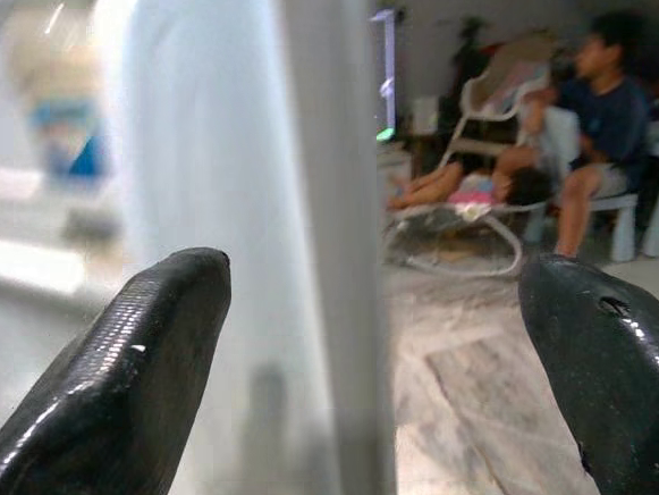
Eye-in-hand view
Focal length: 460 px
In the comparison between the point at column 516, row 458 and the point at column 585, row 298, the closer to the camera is the point at column 585, row 298.
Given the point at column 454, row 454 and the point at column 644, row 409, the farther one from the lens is the point at column 454, row 454.
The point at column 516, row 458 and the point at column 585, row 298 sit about 43.0 inches from each other.
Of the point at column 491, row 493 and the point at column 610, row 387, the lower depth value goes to the point at column 610, row 387.
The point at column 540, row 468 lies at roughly 38.4 inches from the camera.
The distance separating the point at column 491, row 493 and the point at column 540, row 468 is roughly 5.1 inches.
